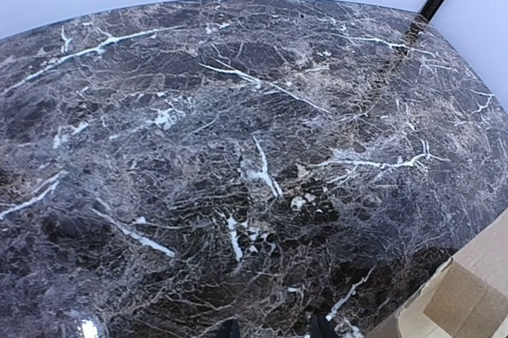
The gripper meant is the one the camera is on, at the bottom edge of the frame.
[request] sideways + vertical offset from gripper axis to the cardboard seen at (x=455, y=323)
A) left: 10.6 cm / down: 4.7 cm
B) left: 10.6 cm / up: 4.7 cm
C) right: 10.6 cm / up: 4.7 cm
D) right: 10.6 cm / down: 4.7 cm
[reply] D) right: 10.6 cm / down: 4.7 cm
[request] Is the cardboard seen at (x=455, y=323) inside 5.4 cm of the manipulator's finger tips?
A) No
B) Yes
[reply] A) No
